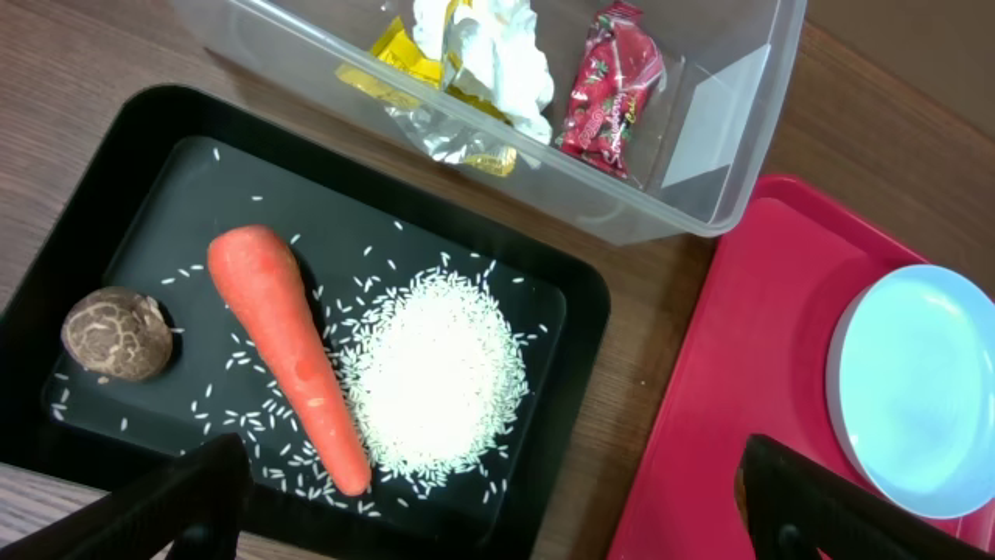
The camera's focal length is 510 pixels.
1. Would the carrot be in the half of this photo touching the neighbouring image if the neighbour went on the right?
No
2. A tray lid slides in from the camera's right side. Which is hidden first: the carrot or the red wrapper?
The red wrapper
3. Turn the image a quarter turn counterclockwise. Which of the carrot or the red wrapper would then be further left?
The red wrapper
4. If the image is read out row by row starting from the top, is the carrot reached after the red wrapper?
Yes
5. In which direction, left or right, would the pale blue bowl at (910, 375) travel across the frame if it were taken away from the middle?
Right
